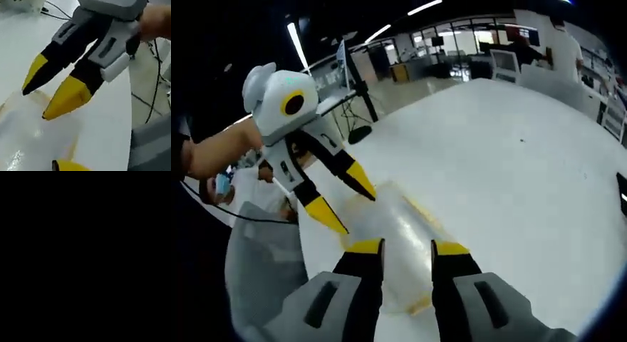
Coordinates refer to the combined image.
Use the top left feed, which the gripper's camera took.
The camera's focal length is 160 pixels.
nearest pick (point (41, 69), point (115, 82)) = point (41, 69)
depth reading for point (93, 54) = 15 centimeters
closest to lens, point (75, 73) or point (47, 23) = point (75, 73)
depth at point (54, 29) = 59 centimeters
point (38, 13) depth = 64 centimeters
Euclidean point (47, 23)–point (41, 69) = 51 centimeters
